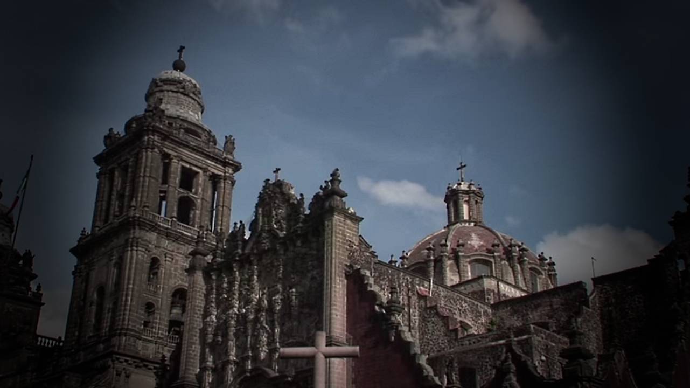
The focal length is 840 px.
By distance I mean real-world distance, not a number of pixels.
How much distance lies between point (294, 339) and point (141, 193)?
59.9 ft

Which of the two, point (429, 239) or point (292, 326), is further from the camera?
point (429, 239)

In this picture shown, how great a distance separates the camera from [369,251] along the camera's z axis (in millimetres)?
25672

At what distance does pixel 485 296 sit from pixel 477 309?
643 cm

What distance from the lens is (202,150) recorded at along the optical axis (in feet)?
143

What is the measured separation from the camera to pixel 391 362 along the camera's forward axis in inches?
860

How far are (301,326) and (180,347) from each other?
6761mm

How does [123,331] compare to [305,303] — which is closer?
[305,303]

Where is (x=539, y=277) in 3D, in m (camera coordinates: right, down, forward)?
(11.00, 4.72, 47.19)

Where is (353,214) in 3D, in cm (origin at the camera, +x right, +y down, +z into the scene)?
(25, 61, 2539)

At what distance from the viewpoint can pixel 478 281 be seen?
3950 centimetres

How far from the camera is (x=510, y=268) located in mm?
45469

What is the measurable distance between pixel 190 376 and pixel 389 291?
742 centimetres

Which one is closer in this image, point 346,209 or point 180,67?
point 346,209

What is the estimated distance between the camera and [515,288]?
40.8 meters

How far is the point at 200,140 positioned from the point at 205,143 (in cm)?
39

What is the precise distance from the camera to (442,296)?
30703 millimetres

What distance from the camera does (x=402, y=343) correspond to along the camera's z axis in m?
21.8

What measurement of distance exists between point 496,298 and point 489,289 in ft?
1.78

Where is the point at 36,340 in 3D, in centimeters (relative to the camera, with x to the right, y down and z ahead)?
(-1543, 735, 4191)

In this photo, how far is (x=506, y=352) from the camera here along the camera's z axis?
22406 millimetres

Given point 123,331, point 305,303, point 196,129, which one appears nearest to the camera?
point 305,303

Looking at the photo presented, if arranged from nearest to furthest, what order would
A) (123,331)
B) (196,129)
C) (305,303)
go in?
1. (305,303)
2. (123,331)
3. (196,129)
